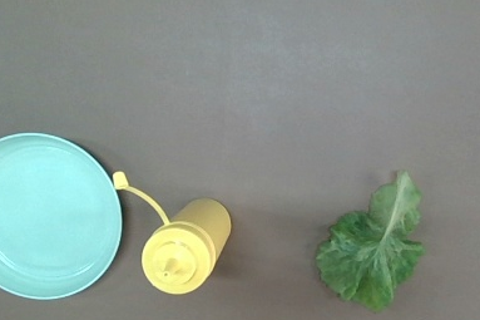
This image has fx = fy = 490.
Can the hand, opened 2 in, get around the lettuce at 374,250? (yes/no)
No.

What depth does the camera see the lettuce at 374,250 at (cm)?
57.8

